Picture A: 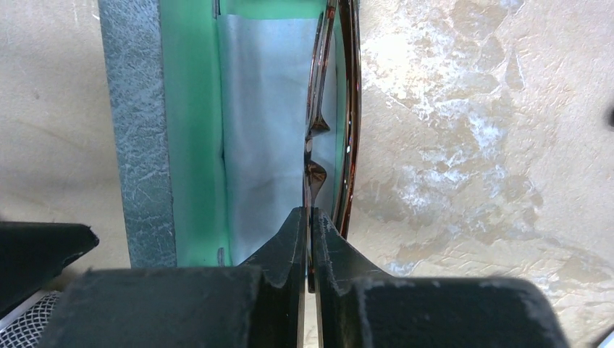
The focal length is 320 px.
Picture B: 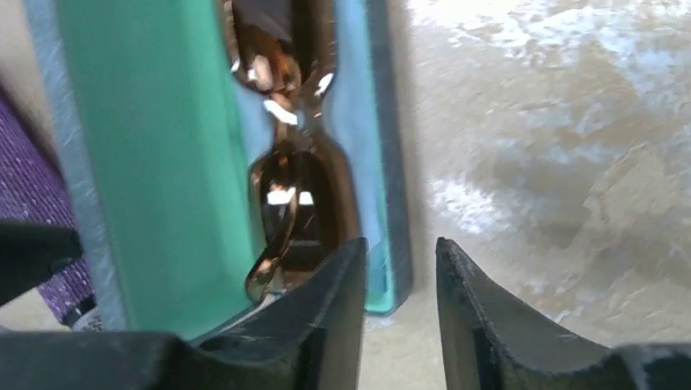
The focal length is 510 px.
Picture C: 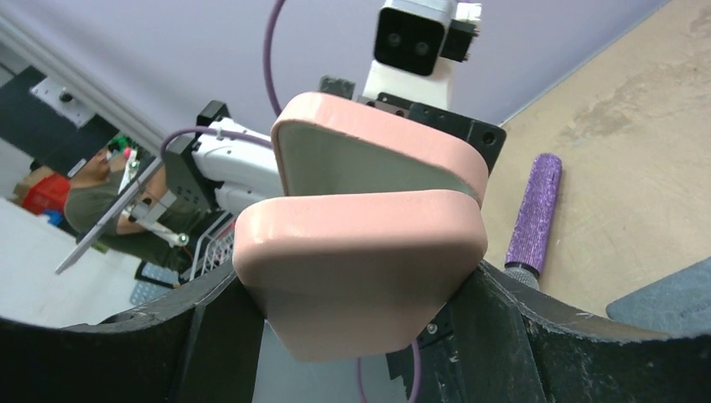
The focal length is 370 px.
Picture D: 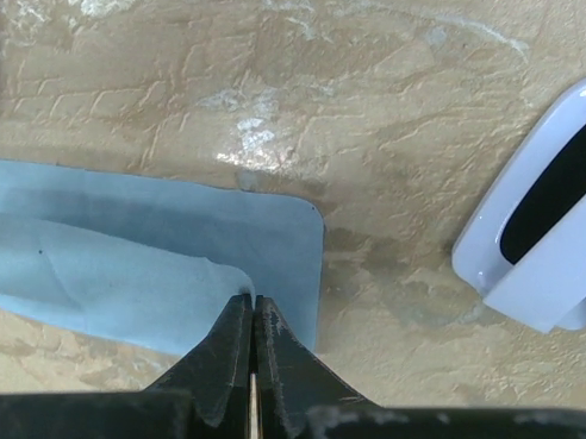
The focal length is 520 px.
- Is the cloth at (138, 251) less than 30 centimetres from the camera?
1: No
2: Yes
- 2
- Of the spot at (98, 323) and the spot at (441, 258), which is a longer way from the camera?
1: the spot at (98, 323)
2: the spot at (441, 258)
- 1
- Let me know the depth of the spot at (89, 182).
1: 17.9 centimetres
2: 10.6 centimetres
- 1
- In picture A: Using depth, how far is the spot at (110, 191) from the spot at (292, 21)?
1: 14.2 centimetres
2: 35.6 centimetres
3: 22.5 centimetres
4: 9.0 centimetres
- 1
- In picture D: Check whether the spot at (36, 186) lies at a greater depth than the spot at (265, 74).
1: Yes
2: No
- 1
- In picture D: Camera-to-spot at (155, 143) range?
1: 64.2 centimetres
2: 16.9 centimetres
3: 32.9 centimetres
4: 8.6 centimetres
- 2
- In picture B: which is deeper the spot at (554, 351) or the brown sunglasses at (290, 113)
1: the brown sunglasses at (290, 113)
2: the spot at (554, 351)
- 1
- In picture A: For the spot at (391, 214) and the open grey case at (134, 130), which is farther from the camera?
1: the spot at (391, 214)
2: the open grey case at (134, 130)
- 1
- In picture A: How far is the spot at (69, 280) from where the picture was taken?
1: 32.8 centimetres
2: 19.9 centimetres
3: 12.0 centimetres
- 2
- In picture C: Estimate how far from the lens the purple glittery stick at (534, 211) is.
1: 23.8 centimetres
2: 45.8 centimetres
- 2
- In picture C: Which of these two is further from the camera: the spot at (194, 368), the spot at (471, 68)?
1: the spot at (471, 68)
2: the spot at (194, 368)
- 1
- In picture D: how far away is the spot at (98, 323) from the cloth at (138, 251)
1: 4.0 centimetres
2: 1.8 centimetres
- 1
